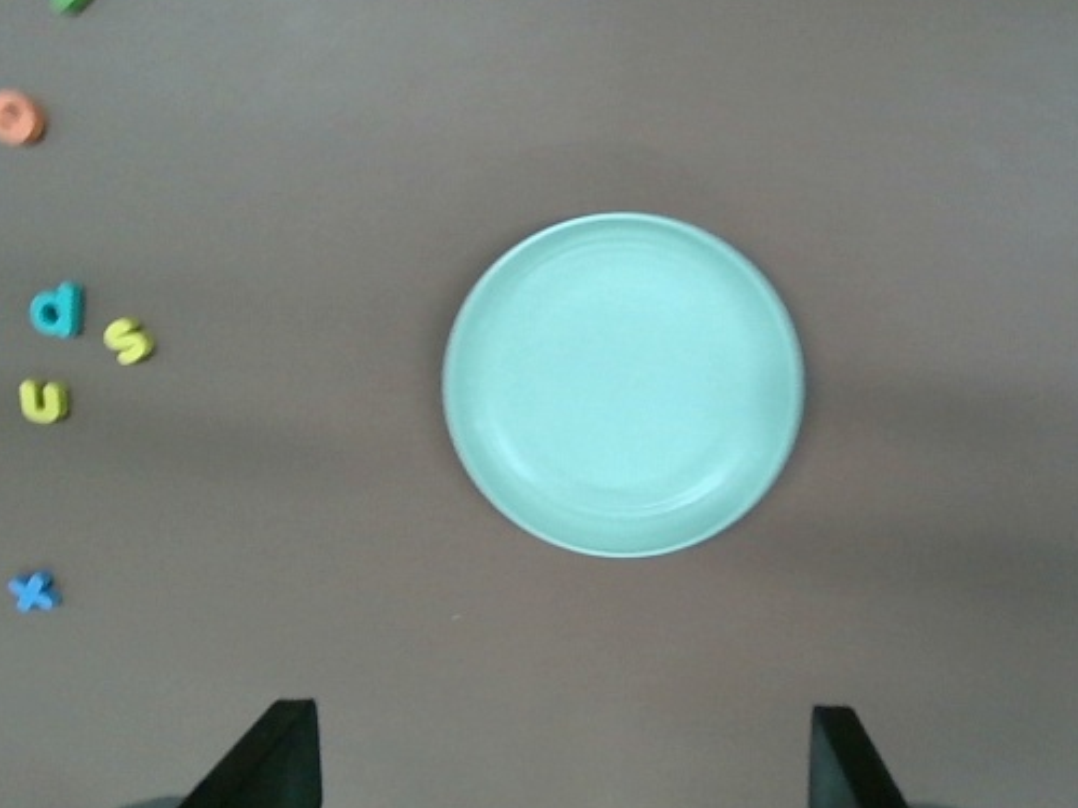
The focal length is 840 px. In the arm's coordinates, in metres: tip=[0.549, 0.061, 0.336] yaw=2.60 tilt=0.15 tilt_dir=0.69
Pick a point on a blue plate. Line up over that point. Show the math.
Blue plate: pixel (625, 372)
Going straight down, the gripper lands at: (630, 378)
Error right in the image ~ -0.003 m
Error up in the image ~ 0.003 m
Image right, in the arm's axes = (cos(yaw), sin(yaw)) = (cos(2.60), sin(2.60)) = (-0.857, 0.516)
Image up, in the arm's axes = (-sin(yaw), cos(yaw)) = (-0.516, -0.857)
Move = error right * image right + error up * image up = -0.003 * (-0.857, 0.516) + 0.003 * (-0.516, -0.857) = (0.001, -0.004) m
New position = tip + move = (0.549, 0.061) + (0.001, -0.004) = (0.550, 0.057) m
Distance to move = sqrt(0.001**2 + (-0.004)**2) = 0.004 m
Lined up before moving (within 0.02 m)? 0.004 < 0.02, so yes
